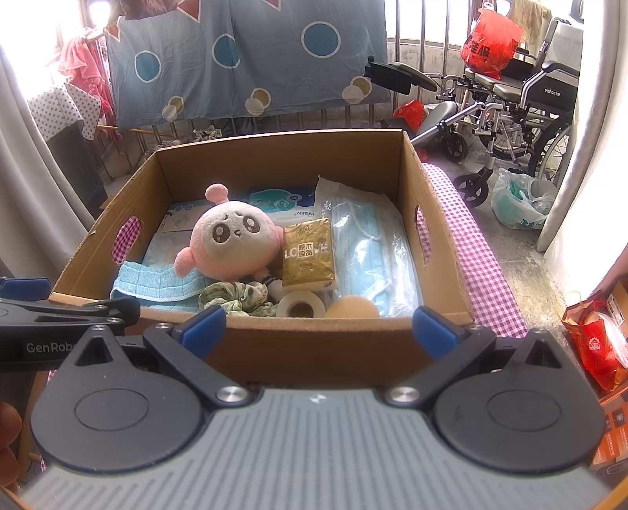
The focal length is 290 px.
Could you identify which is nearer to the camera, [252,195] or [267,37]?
[252,195]

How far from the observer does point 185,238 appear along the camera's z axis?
1.181 feet

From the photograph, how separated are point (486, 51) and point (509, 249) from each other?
86.9 cm

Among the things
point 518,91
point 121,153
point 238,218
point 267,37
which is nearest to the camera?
point 238,218

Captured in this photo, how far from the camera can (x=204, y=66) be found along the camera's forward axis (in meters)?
1.44

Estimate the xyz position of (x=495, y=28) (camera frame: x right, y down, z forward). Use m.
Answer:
(0.778, -0.947, 0.836)

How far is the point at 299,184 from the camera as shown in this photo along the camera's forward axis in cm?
40.8

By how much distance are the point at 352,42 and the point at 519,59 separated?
928mm

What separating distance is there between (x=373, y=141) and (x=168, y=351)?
0.35 m

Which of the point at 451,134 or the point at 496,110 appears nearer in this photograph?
the point at 496,110

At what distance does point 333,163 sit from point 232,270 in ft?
0.68

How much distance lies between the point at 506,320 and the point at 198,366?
33.5cm

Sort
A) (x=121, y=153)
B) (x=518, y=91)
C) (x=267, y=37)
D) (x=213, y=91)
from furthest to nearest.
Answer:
(x=121, y=153) → (x=213, y=91) → (x=267, y=37) → (x=518, y=91)

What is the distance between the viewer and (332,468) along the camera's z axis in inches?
1.64

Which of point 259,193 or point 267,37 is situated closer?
point 259,193

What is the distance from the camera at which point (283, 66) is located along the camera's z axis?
144.7cm

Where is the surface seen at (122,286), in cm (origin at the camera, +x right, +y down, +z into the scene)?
(-20.0, 4.4, 25.0)

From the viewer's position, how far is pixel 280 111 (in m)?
1.65

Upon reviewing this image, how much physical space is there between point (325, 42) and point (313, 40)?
2.65 inches

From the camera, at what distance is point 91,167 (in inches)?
50.13

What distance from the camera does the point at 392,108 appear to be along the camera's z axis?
1693mm

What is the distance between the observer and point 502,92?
848mm

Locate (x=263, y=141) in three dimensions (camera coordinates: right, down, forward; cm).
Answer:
(-7.2, -13.7, 36.8)
